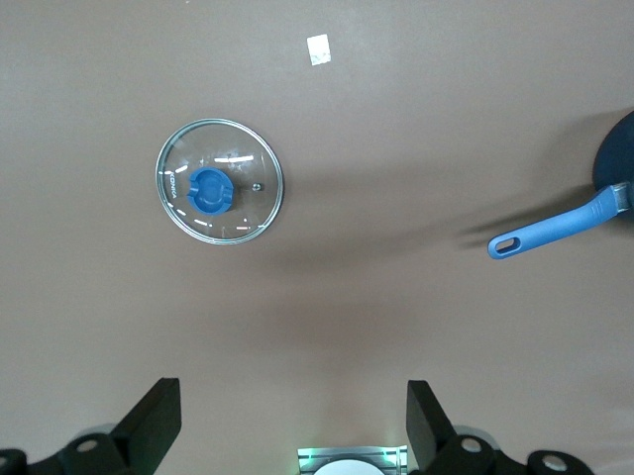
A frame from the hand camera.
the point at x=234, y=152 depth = 501mm.
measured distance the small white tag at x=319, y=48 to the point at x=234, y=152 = 166mm.
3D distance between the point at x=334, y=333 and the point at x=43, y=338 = 469mm.
